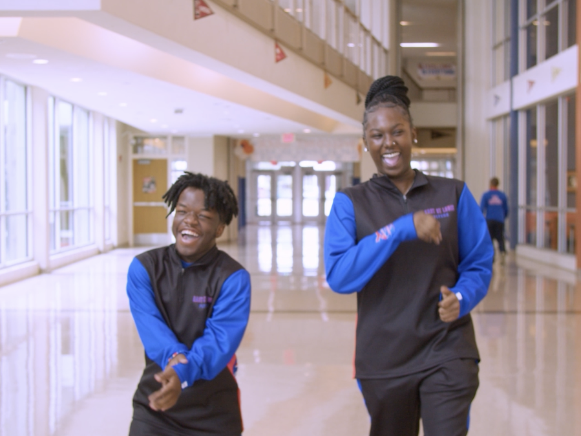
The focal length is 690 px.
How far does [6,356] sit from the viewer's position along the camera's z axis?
5.77 meters

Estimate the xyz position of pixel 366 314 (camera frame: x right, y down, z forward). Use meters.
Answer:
(0.24, 0.31, 2.25)

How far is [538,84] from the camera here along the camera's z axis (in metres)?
14.3

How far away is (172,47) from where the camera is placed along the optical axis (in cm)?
714

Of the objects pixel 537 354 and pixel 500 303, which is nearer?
pixel 537 354

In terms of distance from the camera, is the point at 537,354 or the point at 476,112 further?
the point at 476,112

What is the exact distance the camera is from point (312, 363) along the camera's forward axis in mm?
5512

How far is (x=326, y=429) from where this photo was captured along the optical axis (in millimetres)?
3964

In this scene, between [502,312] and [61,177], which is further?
[61,177]

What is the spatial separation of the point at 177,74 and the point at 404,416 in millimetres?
8649

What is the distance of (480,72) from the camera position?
63.5 feet

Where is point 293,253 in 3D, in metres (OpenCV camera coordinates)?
(0.07, 0.81, 15.57)

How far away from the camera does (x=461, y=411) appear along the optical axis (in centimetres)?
215

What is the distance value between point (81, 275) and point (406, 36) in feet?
57.1

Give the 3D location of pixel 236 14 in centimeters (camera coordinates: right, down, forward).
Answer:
(-66, -248, 844)

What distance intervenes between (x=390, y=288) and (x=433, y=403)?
0.38 m

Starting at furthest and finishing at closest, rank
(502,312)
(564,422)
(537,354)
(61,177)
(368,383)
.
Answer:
1. (61,177)
2. (502,312)
3. (537,354)
4. (564,422)
5. (368,383)

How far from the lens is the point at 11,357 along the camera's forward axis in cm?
573

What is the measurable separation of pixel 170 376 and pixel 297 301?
6759 millimetres

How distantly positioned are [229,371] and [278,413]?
78.5 inches

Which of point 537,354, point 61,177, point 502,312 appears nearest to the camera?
point 537,354

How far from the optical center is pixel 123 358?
5.68 meters

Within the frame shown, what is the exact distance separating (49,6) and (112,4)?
1.66 ft
